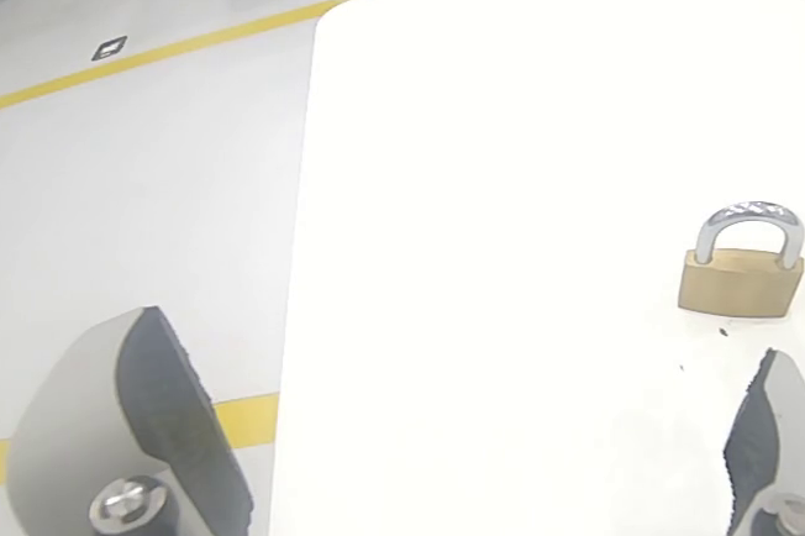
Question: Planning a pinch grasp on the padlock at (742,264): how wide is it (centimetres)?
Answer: 4.6 centimetres

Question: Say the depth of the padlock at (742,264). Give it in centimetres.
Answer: 23.7 centimetres

